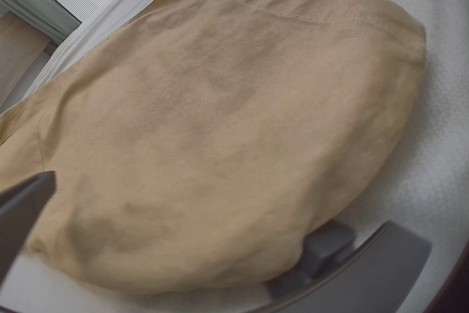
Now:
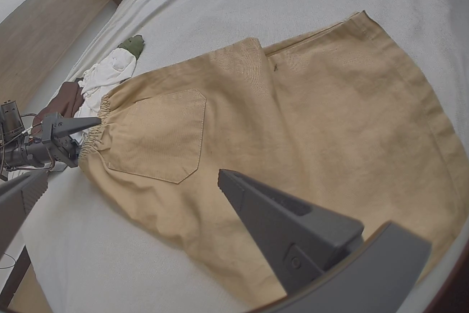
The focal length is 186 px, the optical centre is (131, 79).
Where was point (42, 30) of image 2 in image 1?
out of view
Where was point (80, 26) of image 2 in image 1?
[9, 86]
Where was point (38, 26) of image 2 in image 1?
out of view
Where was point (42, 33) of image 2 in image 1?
out of view
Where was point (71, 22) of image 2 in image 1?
out of view
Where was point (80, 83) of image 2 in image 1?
out of view
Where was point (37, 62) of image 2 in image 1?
out of view
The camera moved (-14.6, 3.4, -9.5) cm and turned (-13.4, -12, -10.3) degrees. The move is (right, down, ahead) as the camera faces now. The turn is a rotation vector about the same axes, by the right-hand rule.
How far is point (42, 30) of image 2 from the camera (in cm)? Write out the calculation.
In image 1: out of view, so can't triangulate
Depth by eye ≈ 100.7 cm
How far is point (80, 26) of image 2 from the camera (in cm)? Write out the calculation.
In image 1: (9, 86)
Lens distortion: too large to triangulate
Depth by eye ≈ 115.1 cm
